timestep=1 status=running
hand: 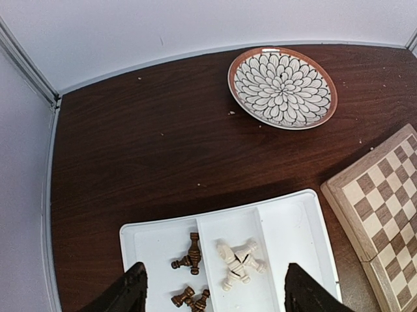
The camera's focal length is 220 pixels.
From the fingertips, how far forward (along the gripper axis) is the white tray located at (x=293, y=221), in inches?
6.9 inches

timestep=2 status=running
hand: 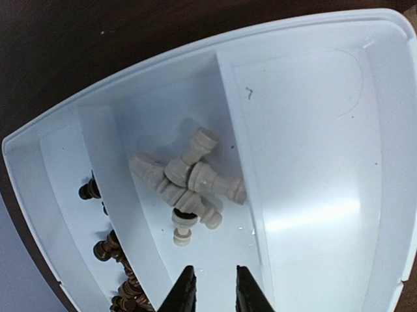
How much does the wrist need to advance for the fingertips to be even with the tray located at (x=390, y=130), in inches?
0.9 inches

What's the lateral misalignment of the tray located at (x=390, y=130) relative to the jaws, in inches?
3.5 inches right

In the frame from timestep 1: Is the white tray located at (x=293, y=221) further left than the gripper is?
No

